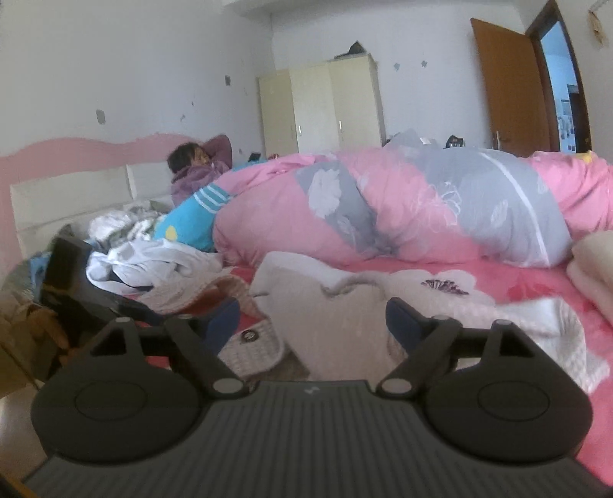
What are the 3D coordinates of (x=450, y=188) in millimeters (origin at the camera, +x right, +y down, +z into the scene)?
(286, -108, 539)

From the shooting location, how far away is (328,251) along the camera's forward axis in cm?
68.4

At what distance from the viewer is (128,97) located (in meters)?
1.300

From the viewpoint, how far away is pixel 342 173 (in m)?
0.674

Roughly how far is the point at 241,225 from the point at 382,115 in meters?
2.090

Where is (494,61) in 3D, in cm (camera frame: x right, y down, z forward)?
(155.3, -153.4, 171.7)

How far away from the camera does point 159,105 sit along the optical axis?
4.971 feet

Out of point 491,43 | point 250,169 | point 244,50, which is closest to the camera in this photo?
point 250,169

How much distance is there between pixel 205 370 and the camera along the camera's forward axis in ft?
0.206

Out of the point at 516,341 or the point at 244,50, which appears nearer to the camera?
the point at 516,341

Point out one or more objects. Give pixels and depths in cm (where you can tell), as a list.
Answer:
- brown door [509, 84]: 172.7 cm
- cream wardrobe [322, 107]: 225.6 cm
- person [199, 168]: 142.6 cm
- bed [517, 290]: 45.0 cm
- puffy pink-and-grey quilt [421, 207]: 56.7 cm
- coat [329, 306]

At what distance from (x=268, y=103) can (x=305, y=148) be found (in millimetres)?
583

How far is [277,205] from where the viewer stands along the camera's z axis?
2.325 ft

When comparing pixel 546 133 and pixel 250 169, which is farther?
pixel 546 133

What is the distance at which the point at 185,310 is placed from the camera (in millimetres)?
516

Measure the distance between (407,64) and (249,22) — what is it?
163.5 cm

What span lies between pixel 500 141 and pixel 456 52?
3.173 feet

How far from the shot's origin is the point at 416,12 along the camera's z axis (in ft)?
6.597
